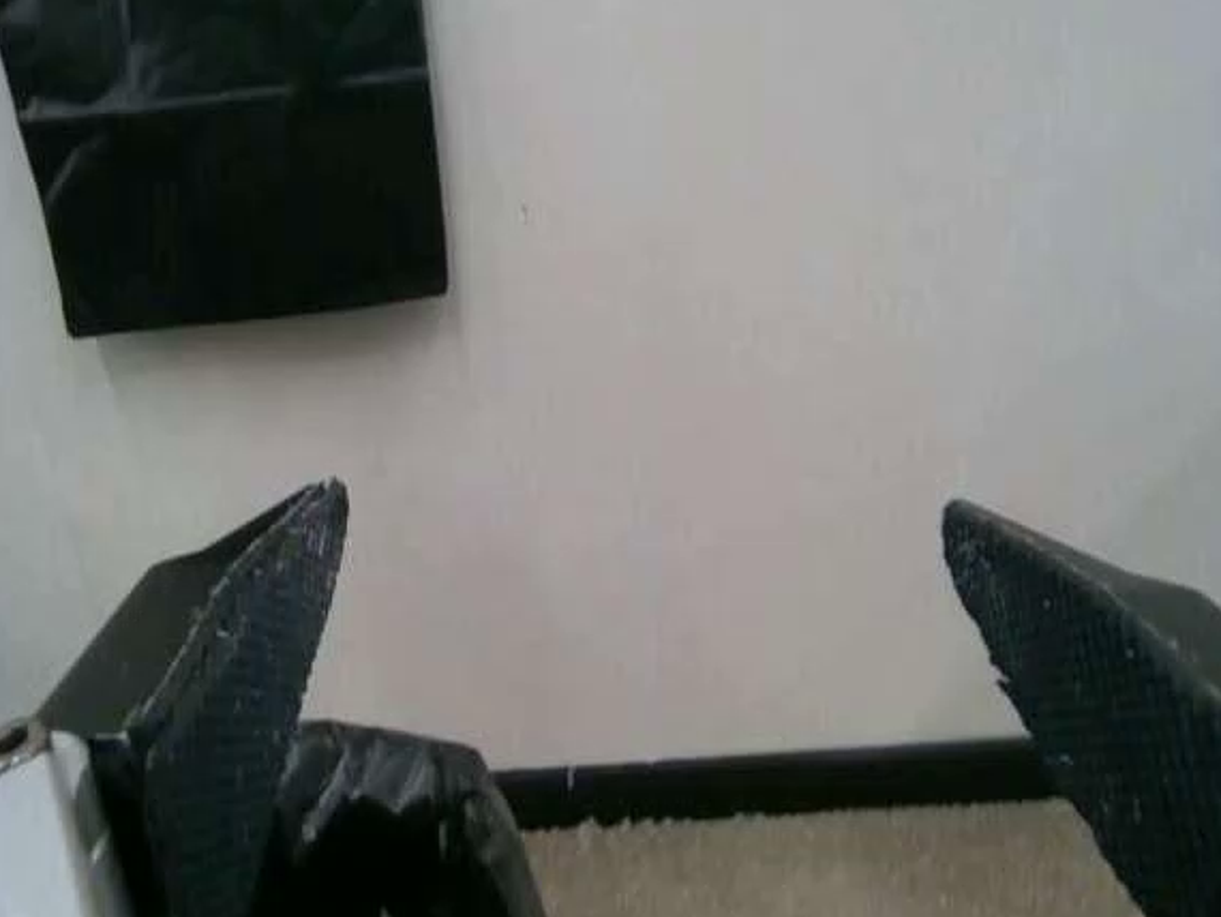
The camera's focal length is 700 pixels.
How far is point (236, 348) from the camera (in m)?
0.574
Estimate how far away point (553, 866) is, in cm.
66.7
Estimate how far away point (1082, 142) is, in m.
0.489
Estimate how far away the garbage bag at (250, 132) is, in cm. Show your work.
Real size ≈ 30.5 cm
Edge pixels: (28, 157), (431, 113)
Size in pixels = √((431 - 28)² + (157 - 113)²) = 405 px
Distance from the camera = focal length · real size / size in pixels = 700 · 30.5 / 405 = 52.7 cm
